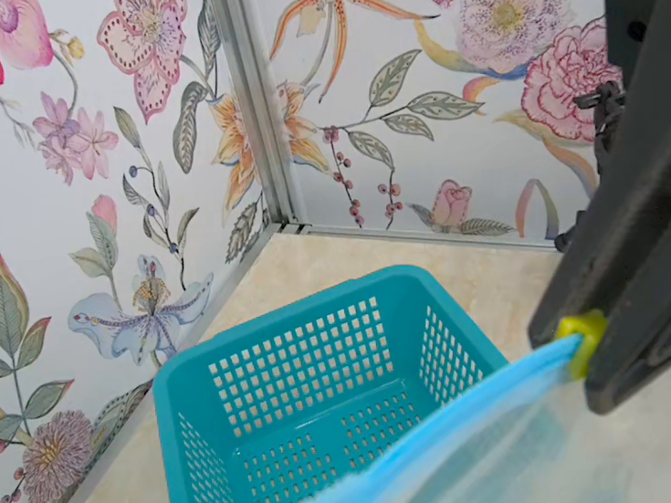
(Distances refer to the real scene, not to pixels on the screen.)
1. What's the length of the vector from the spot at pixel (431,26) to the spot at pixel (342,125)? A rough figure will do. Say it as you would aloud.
Seven inches
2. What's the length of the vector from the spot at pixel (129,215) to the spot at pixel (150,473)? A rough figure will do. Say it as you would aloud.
Ten inches
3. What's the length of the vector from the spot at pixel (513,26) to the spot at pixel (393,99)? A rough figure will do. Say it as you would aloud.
Six inches
